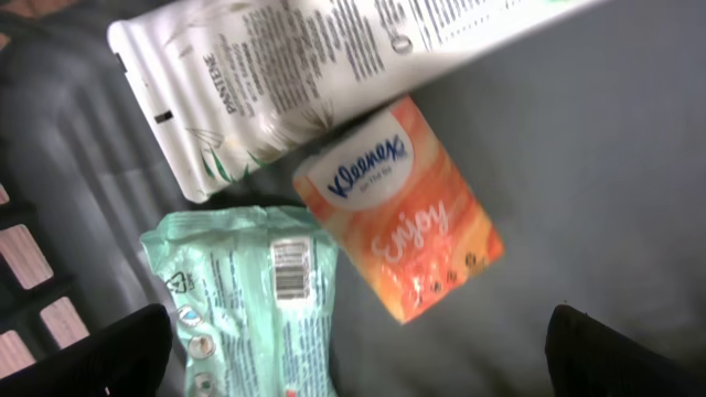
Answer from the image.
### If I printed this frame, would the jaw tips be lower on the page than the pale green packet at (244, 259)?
Yes.

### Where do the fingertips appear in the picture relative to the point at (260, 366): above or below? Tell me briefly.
The fingertips appear above the point at (260, 366) in the picture.

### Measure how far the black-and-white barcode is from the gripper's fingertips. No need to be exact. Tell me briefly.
Something like 6 cm.

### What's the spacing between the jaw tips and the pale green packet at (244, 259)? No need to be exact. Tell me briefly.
About 7 cm straight-line.

